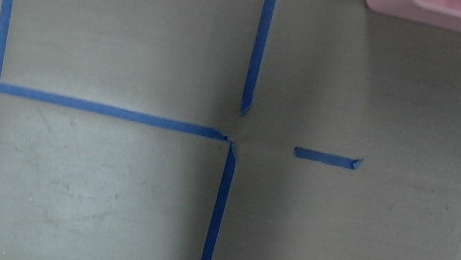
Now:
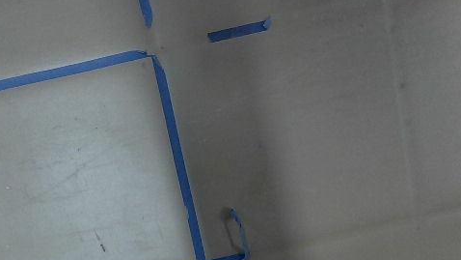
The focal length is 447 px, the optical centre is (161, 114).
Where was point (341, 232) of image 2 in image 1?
out of view
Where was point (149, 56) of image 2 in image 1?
[228, 141]
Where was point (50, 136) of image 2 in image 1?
[95, 171]
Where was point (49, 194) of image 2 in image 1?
[68, 224]
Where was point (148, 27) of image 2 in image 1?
[240, 114]
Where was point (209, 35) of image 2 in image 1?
[296, 149]
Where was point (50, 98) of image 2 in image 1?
[113, 135]
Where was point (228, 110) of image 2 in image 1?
[278, 226]
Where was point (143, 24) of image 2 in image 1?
[237, 110]
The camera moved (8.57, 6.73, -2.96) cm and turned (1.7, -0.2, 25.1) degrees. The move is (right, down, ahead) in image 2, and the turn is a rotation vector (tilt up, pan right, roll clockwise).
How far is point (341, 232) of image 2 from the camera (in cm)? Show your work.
Match in image 1: out of view, so can't triangulate
Estimated depth ≈ 48.7 cm
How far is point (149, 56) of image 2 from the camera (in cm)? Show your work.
Match in image 1: (228, 141)
Lens distortion: small
Without the rotation = (228, 141) rotated by (-1.7, 0.2, -25.1) degrees = (238, 123)
Parallax in x = 238 - 149 = 89 px
Pixels from centre = 238 - 161 = 77 px
Depth = (focal length · move right - pixels from centre · move ahead) / parallax = (447 · 8.57 - 77 · (-2.96)) / 89 = (3830.79 - (-227.92)) / 89 = 4058.71 / 89 = 45.6 cm
